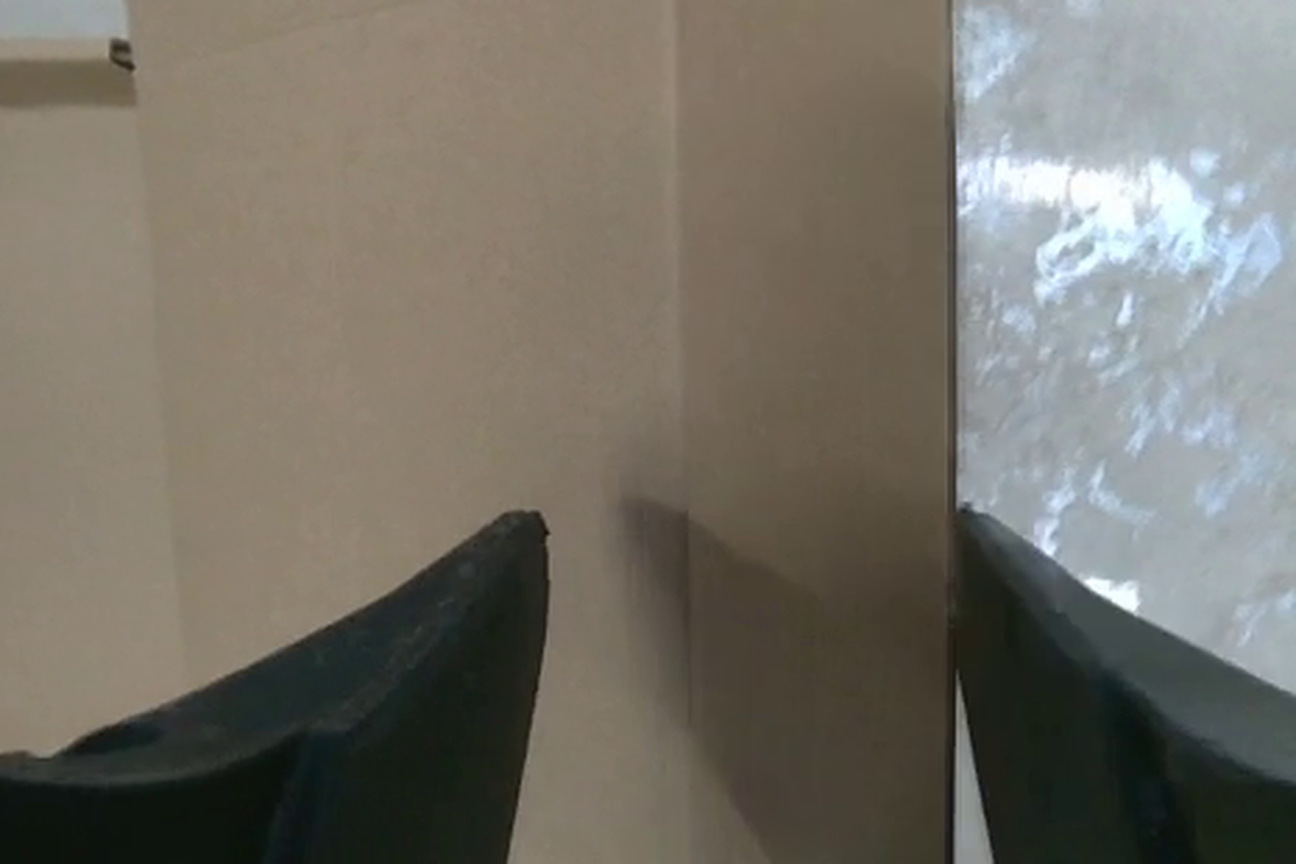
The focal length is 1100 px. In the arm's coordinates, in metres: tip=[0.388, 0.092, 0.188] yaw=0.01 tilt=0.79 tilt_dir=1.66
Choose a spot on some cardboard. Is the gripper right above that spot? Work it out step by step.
Cardboard: pixel (544, 15)
Going straight down, the gripper lands at: (750, 514)
Gap right in the image ≈ -0.035 m
Gap up in the image ≈ 0.075 m
Image right, in the arm's axes = (cos(yaw), sin(yaw)) = (cos(0.01), sin(0.01)) = (1.000, 0.010)
Image up, in the arm's axes = (-sin(yaw), cos(yaw)) = (-0.010, 1.000)
Move = gap right · image right + gap up · image up = -0.035 · (1.000, 0.010) + 0.075 · (-0.010, 1.000) = (-0.036, 0.075) m
New position = tip + move = (0.388, 0.092) + (-0.036, 0.075) = (0.352, 0.167) m
Length of the move = √((-0.036)² + 0.075²) = 0.083 m
Lined up (within 0.02 m)? 0.083 ≥ 0.02, so no
